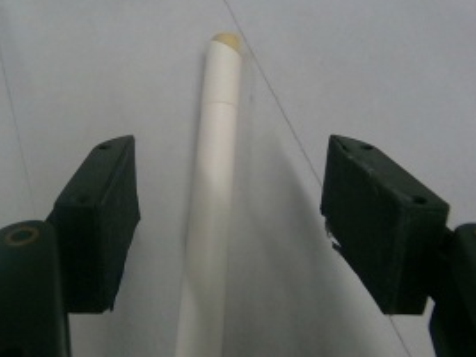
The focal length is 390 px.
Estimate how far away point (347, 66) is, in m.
0.140
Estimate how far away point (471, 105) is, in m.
0.131
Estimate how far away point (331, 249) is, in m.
0.118
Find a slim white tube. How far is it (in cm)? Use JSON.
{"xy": [203, 283], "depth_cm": 10.9}
